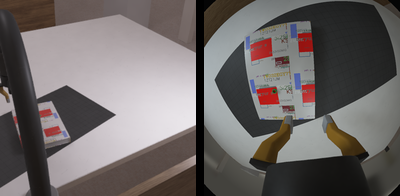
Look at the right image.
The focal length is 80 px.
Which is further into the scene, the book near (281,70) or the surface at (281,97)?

The surface at (281,97)

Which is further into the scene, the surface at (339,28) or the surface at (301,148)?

The surface at (301,148)

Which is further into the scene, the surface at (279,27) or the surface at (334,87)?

The surface at (334,87)

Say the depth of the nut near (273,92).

17.1cm

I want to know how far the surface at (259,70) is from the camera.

15.4cm

